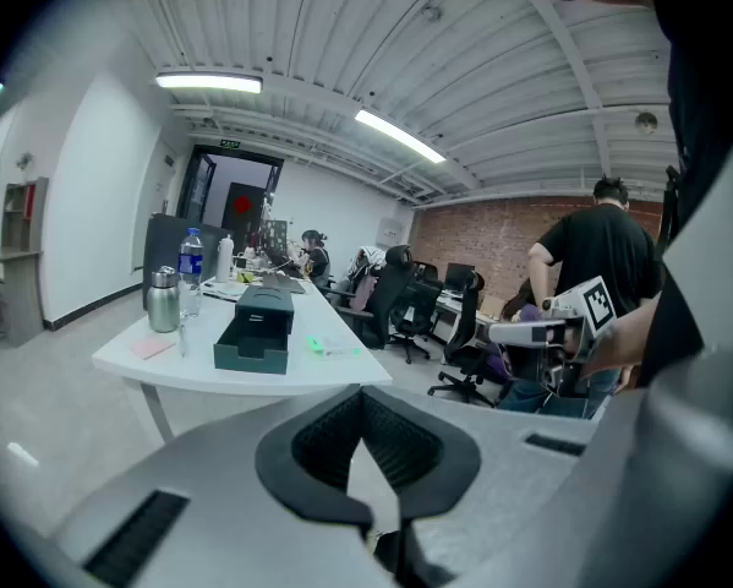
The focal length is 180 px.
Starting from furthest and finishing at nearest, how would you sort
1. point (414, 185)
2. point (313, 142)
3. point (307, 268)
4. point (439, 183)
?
point (414, 185)
point (439, 183)
point (313, 142)
point (307, 268)

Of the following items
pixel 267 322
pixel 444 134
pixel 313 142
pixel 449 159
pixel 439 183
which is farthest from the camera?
pixel 439 183

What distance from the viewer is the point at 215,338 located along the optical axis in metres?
0.33

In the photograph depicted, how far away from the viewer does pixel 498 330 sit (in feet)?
0.68

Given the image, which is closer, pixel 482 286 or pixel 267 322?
pixel 267 322

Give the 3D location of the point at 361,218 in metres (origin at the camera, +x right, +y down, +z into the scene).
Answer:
(-0.106, -1.719, 4.032)

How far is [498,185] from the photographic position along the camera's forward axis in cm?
247.1

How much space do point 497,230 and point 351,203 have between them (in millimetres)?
2939

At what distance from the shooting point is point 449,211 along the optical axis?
11.089 feet

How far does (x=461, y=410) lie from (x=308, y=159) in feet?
13.63

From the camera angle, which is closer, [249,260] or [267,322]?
[267,322]

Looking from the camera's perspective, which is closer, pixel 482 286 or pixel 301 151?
pixel 482 286

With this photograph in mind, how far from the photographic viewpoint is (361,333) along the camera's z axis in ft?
3.81

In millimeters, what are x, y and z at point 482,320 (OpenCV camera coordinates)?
(1198, 267, 1716)

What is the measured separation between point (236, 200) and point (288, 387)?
4.31 meters

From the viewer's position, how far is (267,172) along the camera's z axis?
315.6 centimetres

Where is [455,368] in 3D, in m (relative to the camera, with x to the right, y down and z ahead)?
(1.107, 0.911, 2.063)

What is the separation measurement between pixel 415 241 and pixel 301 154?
3.01 meters

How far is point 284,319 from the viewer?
0.45 metres

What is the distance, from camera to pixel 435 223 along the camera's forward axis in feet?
12.10

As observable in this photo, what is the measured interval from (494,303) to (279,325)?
2.39m

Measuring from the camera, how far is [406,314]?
193.2cm

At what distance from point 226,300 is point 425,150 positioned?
2592 mm
